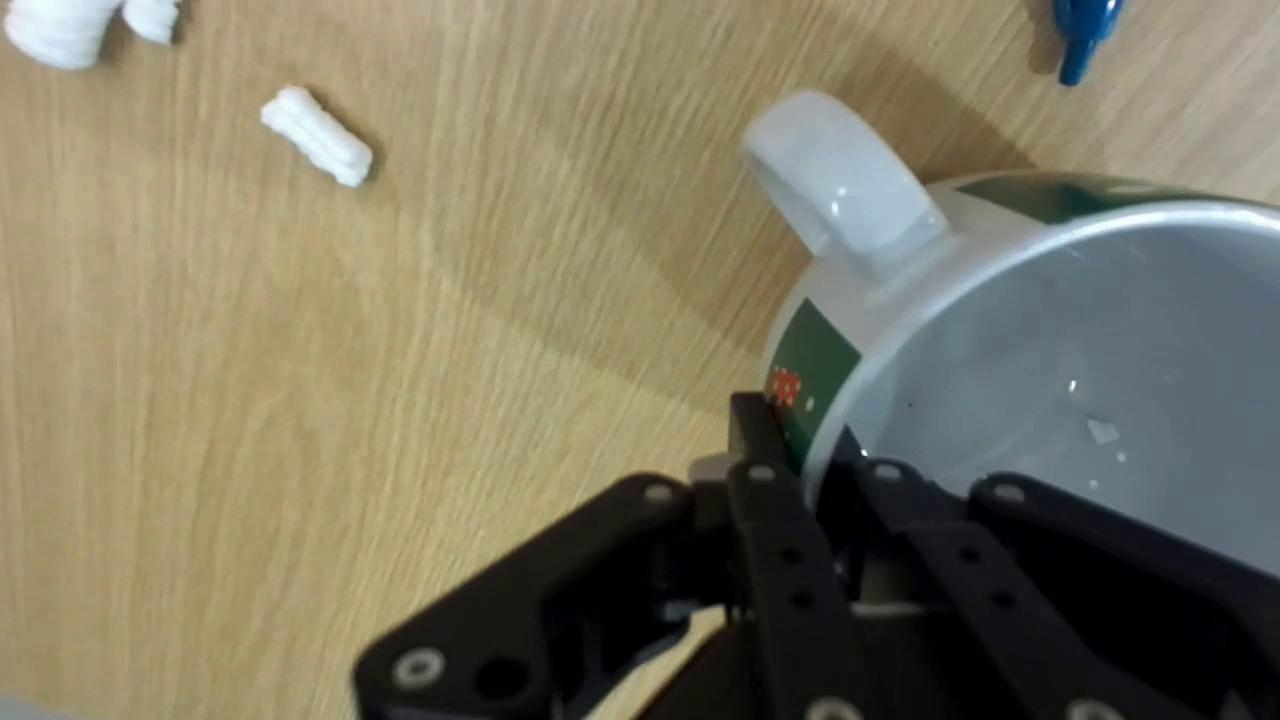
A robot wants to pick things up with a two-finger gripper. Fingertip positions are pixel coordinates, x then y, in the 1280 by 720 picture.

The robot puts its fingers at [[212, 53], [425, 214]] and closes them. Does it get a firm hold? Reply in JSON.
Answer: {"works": true}

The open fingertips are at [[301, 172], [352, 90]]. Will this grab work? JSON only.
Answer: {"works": true}

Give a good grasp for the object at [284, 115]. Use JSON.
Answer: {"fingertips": [[294, 176], [359, 88]]}

